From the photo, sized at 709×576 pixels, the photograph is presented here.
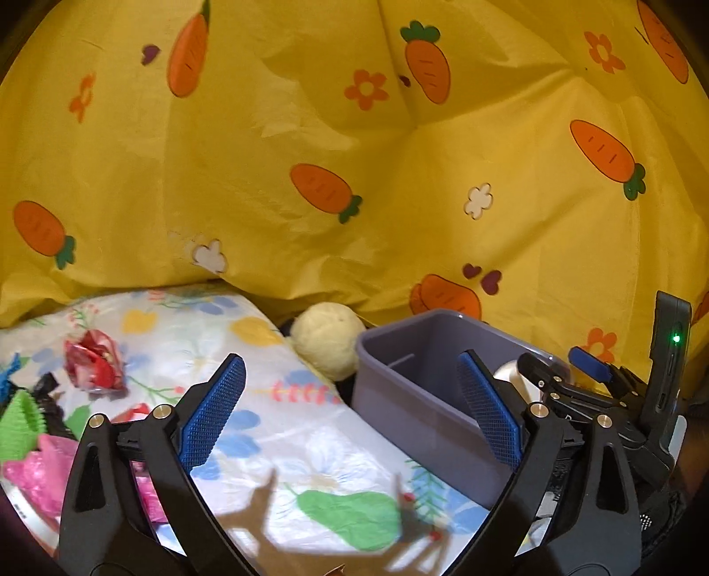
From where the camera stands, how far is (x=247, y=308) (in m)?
0.401

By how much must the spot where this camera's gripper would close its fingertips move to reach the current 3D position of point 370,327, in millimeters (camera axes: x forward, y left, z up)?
(494, -45, -70)

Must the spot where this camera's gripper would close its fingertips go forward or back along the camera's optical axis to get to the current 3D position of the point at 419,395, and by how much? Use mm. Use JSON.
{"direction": "forward", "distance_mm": 65}

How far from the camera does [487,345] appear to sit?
0.363 meters

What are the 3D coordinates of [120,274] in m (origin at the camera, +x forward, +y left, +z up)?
(0.317, 0.372, 0.012)

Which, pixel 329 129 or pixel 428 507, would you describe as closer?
pixel 428 507

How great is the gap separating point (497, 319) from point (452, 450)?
34.9 cm

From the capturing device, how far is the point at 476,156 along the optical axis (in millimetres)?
430

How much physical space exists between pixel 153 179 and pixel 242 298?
24.3 cm

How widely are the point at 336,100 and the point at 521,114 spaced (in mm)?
341

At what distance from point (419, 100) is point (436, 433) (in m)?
0.556

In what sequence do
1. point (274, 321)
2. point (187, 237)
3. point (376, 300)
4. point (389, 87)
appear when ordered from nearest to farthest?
point (187, 237), point (389, 87), point (274, 321), point (376, 300)

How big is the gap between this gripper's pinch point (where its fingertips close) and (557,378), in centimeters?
14.8

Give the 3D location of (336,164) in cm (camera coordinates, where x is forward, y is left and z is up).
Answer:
(48.4, 2.7, 22.7)

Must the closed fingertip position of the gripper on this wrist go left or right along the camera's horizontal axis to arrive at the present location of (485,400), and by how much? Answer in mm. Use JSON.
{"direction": "right", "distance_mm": 48}

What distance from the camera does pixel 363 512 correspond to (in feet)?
0.515

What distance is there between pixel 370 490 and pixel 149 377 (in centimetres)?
26.2

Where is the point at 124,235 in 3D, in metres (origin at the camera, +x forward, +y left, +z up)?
(0.285, 0.330, 0.068)

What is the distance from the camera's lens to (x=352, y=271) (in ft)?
1.993

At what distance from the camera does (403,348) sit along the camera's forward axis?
1.125 ft

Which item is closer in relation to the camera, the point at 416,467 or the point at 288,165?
the point at 416,467

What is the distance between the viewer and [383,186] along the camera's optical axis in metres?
0.549

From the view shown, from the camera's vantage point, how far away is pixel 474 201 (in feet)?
1.453

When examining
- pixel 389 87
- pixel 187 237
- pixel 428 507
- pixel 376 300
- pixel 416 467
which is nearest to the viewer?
pixel 428 507

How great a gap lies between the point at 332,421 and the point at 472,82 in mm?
556

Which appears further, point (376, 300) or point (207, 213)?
point (376, 300)

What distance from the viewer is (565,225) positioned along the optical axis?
1.103 ft
